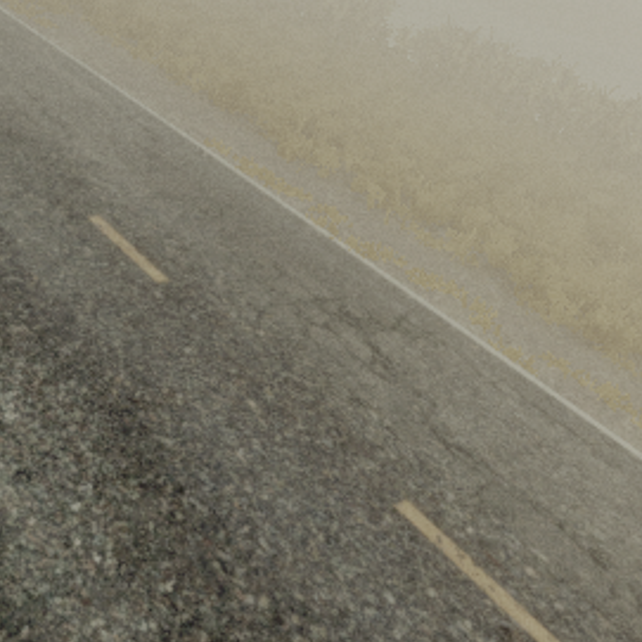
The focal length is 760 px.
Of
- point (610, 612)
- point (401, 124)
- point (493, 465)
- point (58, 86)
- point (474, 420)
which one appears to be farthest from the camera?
point (401, 124)

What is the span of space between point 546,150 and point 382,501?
15.2 m

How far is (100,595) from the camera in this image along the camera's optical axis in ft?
16.6

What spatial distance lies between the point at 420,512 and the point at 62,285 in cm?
410

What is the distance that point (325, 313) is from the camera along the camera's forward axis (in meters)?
9.27

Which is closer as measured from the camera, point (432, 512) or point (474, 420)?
point (432, 512)

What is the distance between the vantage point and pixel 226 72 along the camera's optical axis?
1658 centimetres

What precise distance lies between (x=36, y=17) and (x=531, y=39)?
3464cm

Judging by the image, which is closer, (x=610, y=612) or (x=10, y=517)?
(x=10, y=517)

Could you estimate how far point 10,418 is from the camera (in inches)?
235

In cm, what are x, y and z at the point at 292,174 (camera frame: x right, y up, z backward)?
(-58, 268, -1361)

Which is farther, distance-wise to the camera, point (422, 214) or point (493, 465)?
point (422, 214)

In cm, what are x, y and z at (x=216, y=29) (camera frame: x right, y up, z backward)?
(-292, 815, -2036)

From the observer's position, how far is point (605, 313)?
1206 cm

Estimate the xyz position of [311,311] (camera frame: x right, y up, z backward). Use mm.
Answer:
(-178, 151, -9182)

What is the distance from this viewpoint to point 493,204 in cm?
1497

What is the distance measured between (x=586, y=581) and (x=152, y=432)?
3.79 meters

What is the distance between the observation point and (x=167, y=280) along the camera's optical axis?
850cm

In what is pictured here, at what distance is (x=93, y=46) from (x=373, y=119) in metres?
6.60

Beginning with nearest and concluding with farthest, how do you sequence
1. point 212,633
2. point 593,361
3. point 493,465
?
1. point 212,633
2. point 493,465
3. point 593,361

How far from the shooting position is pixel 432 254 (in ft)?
41.6

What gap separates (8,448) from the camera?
5710 mm

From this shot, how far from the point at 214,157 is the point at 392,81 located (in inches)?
409
